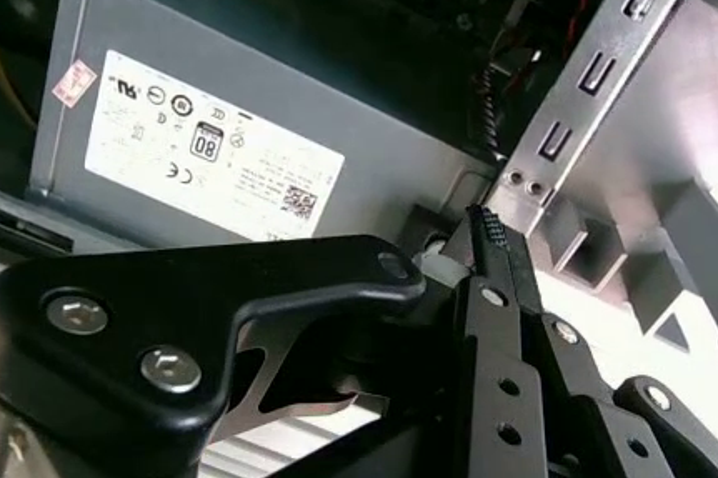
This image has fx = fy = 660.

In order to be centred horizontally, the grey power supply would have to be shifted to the right.
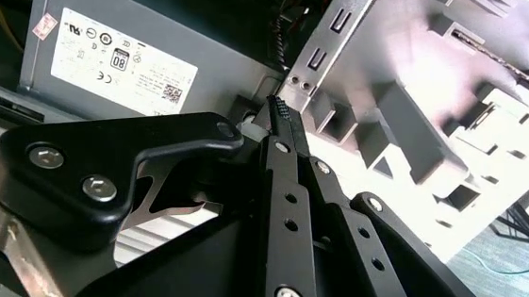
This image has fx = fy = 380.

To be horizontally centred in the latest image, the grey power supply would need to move right.
